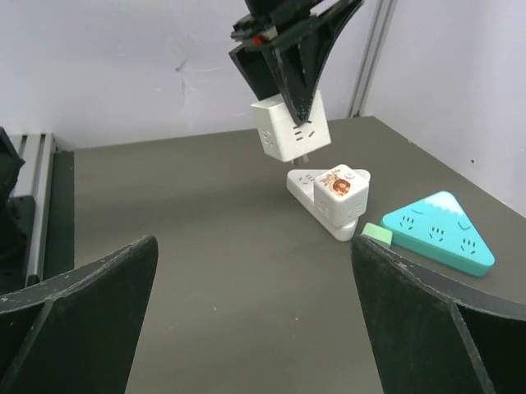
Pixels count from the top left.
right shift needed to reach the white cube socket at [285, 141]?
(1) Yes
(2) No
(1) Yes
How far does the arm still need to advance before the fingertips are even with the white cube socket at [285, 141]?
(1) 308 millimeters
(2) 183 millimeters
(3) 109 millimeters
(2) 183 millimeters
